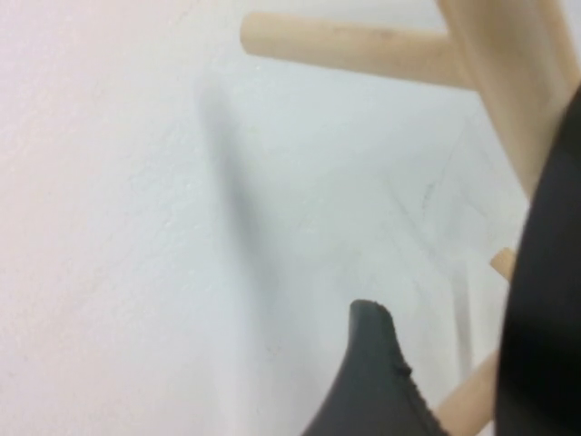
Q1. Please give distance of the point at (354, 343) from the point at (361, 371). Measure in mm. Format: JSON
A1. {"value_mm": 10}

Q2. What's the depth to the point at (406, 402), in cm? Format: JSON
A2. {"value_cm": 7.9}

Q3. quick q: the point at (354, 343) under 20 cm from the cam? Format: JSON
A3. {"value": true}

